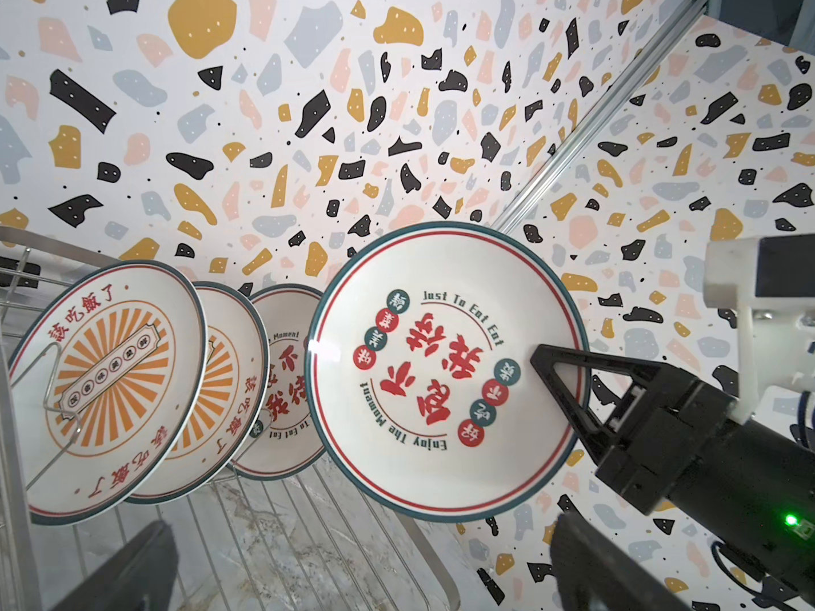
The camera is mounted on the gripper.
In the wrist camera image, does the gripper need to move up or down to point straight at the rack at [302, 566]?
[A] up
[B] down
B
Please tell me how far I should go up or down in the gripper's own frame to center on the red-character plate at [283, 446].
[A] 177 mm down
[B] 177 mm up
A
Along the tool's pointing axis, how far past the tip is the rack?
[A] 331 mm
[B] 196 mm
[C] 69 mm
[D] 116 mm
B
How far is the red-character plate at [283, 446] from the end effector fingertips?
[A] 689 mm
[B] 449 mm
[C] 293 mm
C
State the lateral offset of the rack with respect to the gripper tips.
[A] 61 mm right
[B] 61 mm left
B
